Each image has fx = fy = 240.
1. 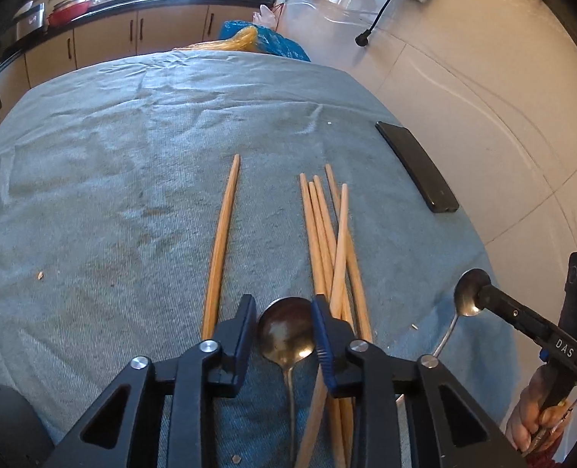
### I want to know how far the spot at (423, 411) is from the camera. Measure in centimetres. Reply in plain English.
In camera coordinates, the spot at (423, 411) has a depth of 4.6cm.

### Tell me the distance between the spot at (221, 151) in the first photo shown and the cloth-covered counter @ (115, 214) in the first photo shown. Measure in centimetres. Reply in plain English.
The cloth-covered counter @ (115, 214) in the first photo shown lies at a distance from the spot at (221, 151) in the first photo shown of about 10.2cm.

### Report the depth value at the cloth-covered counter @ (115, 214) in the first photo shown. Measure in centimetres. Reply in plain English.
Seen from the camera, the cloth-covered counter @ (115, 214) in the first photo shown lies at a depth of 12.8cm.

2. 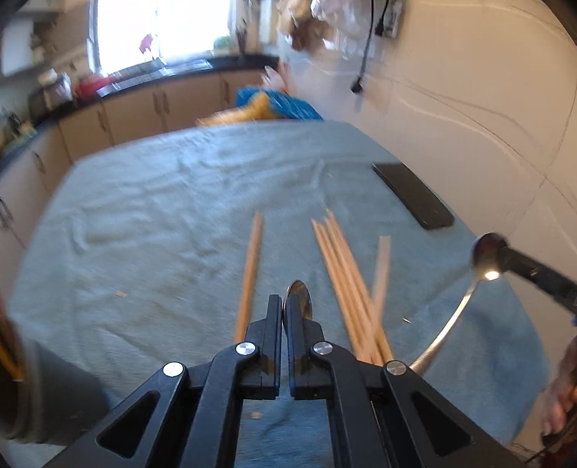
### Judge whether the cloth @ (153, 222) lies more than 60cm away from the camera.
no

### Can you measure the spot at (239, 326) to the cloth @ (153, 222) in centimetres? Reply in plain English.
The straight-line distance between the spot at (239, 326) and the cloth @ (153, 222) is 17.3cm.

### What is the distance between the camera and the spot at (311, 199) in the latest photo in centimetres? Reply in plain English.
The spot at (311, 199) in the latest photo is at a depth of 30.7cm.

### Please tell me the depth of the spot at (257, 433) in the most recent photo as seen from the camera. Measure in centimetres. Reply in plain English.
The distance between the lens and the spot at (257, 433) in the most recent photo is 11.9cm.

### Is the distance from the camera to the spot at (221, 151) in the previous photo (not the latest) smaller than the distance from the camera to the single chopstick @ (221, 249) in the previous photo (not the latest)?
no

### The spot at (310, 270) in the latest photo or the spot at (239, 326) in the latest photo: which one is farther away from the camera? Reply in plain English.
Looking at the spot at (310, 270) in the latest photo and the spot at (239, 326) in the latest photo, the one further back is the spot at (310, 270) in the latest photo.

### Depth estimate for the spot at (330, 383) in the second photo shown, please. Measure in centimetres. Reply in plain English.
The depth of the spot at (330, 383) in the second photo shown is 6.5cm.

